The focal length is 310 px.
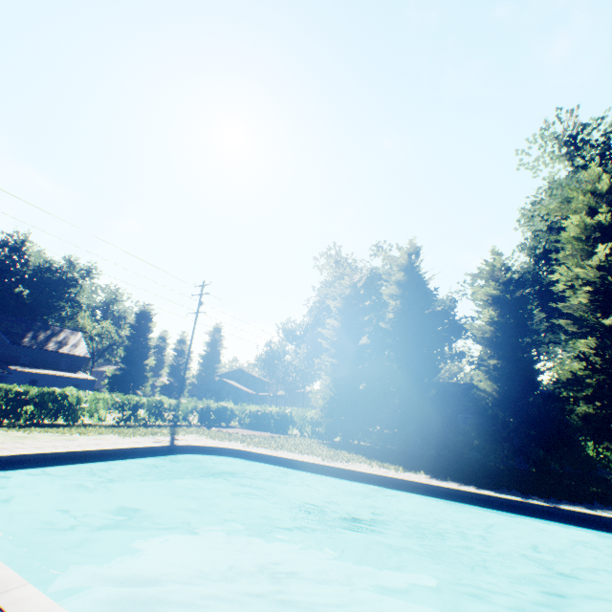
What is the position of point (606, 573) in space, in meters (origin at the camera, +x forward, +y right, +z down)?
(7.61, 7.48, 6.65)

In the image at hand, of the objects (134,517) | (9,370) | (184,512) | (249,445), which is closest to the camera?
(134,517)

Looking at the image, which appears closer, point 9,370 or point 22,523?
point 22,523

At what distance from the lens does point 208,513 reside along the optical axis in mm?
12938

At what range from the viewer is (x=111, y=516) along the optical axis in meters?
10.7

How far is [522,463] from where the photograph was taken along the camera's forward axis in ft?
51.2

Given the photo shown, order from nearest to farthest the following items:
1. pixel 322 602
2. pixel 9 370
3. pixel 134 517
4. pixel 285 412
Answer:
pixel 322 602 < pixel 134 517 < pixel 285 412 < pixel 9 370

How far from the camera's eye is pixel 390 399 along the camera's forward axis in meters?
19.0

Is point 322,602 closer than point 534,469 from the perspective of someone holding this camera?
Yes

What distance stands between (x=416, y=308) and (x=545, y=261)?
1426 cm

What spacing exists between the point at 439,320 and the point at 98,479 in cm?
3867

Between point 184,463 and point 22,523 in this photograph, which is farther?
point 184,463

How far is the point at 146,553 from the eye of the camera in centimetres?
998

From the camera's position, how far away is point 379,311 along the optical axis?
39.8 meters

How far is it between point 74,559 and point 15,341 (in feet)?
154

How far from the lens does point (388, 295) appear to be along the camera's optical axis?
20.9 metres

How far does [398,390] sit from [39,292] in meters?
70.6

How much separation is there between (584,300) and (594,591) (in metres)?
13.1

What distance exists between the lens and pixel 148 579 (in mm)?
8391

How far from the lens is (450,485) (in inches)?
396

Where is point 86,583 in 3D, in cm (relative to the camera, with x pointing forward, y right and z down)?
(808, -579, 733)

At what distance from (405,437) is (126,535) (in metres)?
14.4

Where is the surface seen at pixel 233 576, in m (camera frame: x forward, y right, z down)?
(8.77, -2.07, 7.75)
